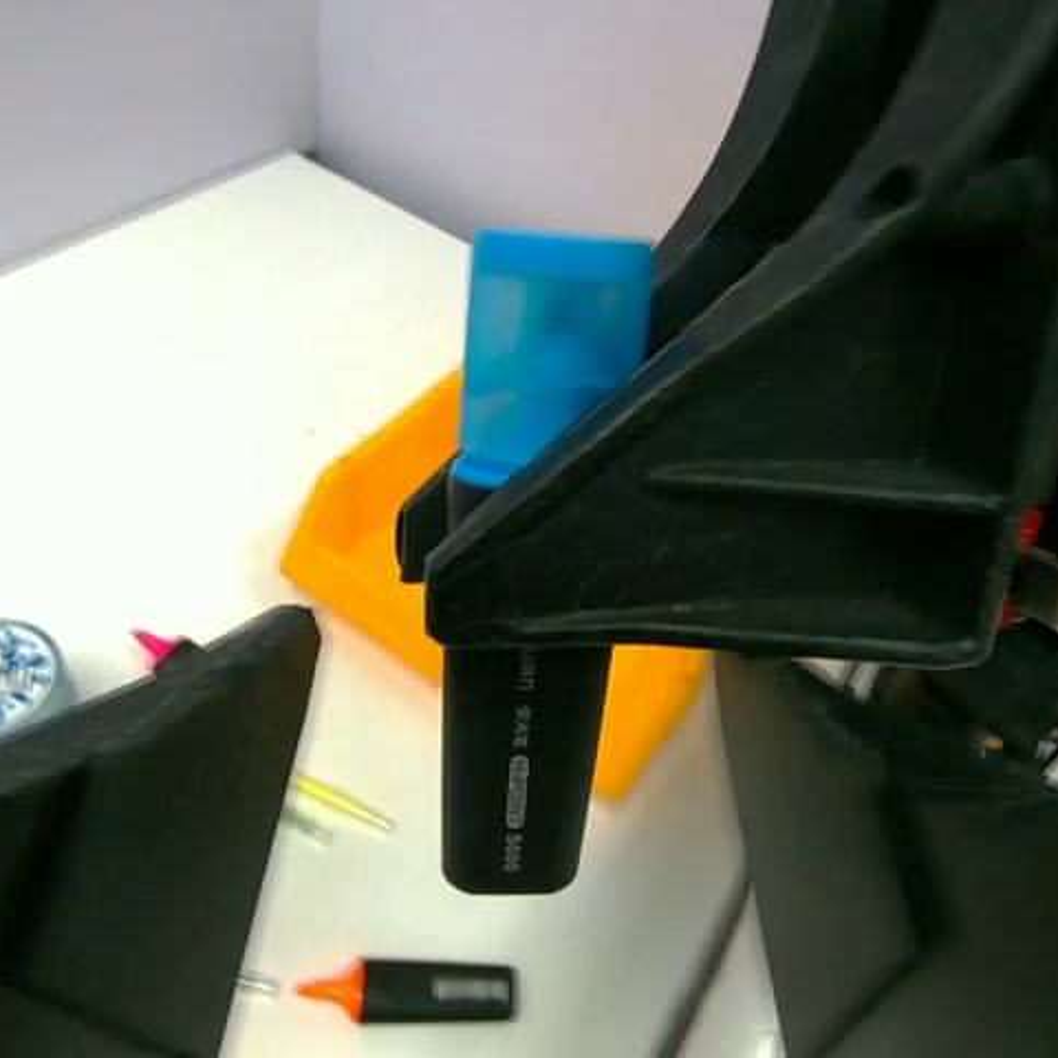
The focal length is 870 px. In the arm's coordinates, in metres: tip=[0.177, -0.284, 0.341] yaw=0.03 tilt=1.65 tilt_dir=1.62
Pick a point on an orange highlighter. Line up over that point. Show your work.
Orange highlighter: pixel (380, 990)
Where the gripper would land: (509, 633)
Offset right in the picture ~ -0.011 m
Offset up in the picture ~ 0.029 m (measured parallel to the ground, though from here the point appears below the landing spot)
Picture right, in the arm's axes = (cos(yaw), sin(yaw)) = (cos(0.03), sin(0.03)) = (1.000, 0.030)
Picture up, in the arm's axes = (-sin(yaw), cos(yaw)) = (-0.030, 1.000)
Move = offset right * picture right + offset up * picture up = -0.011 * (1.000, 0.030) + 0.029 * (-0.030, 1.000) = (-0.012, 0.029) m
Target = tip + move = (0.177, -0.284) + (-0.012, 0.029) = (0.165, -0.255) m
Length of the move = sqrt((-0.012)**2 + 0.029**2) = 0.031 m
Lined up already (within 0.02 m)? 0.031 >= 0.02, so no
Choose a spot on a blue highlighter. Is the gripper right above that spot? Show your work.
Blue highlighter: pixel (560, 303)
Where the gripper would land: (509, 633)
Offset right in the picture ~ -0.003 m
Offset up in the picture ~ 0.012 m
Picture right, in the arm's axes = (cos(yaw), sin(yaw)) = (cos(0.03), sin(0.03)) = (1.000, 0.030)
Picture up, in the arm's axes = (-sin(yaw), cos(yaw)) = (-0.030, 1.000)
Move = offset right * picture right + offset up * picture up = -0.003 * (1.000, 0.030) + 0.012 * (-0.030, 1.000) = (-0.003, 0.012) m
Target = tip + move = (0.177, -0.284) + (-0.003, 0.012) = (0.174, -0.272) m
Length of the move = sqrt((-0.003)**2 + 0.012**2) = 0.012 m
Lined up (within 0.02 m)? 0.012 < 0.02, so yes
